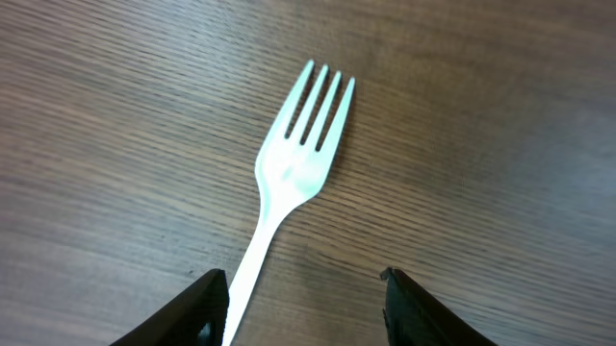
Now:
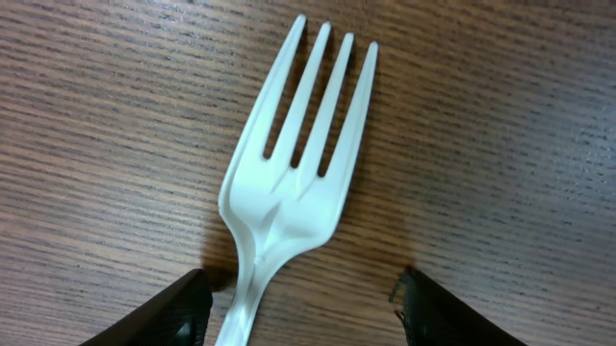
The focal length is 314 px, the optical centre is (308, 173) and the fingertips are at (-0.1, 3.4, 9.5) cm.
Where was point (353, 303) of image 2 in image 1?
[352, 254]
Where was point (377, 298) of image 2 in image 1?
[370, 252]
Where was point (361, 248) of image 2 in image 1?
[361, 212]
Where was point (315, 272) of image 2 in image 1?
[327, 229]
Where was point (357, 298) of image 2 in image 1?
[355, 250]
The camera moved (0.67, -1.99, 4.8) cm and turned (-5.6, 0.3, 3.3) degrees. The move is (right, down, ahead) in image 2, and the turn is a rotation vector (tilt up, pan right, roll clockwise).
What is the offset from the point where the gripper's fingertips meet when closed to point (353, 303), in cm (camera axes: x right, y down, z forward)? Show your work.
In image 1: (352, 254)
Lens distortion: small
With the camera's turn undone = (352, 254) rotated by (5.6, -0.3, -3.3) degrees = (353, 219)
Disparity in y = 219 - 303 = -84 px
Pixels from centre = 219 - 173 = 46 px
Depth = (focal length · move down - pixels from centre · move ahead) / disparity = (314 · (-1.99) - 46 · 4.8) / (-84) = (-624.86 - 220.8) / (-84) = -845.66 / (-84) = 10.1 cm
Right of the camera = (x - centre x) · depth / focal length = (353 - 308) · 10.1 / 314 = 1.4 cm
Down from the camera = (y - centre y) · depth / focal length = (303 - 173) · 10.1 / 314 = 4.2 cm
From the fingertips = (right, down, depth) - fingertips = (1.4, 4.2, 10.1) - (-0.1, 3.4, 9.5) = (1.5, 0.8, 0.6) cm
Between the fingers? yes
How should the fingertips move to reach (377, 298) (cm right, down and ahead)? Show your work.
In image 1: (370, 252)
Lens distortion: small
With the camera's turn undone = (370, 252) rotated by (5.6, -0.3, -3.3) degrees = (371, 216)
Disparity in y = 216 - 298 = -82 px
Pixels from centre = 216 - 173 = 43 px
Depth = (focal length · move down - pixels from centre · move ahead) / disparity = (314 · (-1.99) - 43 · 4.8) / (-82) = (-624.86 - 206.4) / (-82) = -831.26 / (-82) = 10.1 cm
Right of the camera = (x - centre x) · depth / focal length = (377 - 308) · 10.1 / 314 = 2.2 cm
Down from the camera = (y - centre y) · depth / focal length = (298 - 173) · 10.1 / 314 = 4.0 cm
From the fingertips = (right, down, depth) - fingertips = (2.2, 4.0, 10.1) - (-0.1, 3.4, 9.5) = (2.3, 0.6, 0.6) cm
Between the fingers? maybe
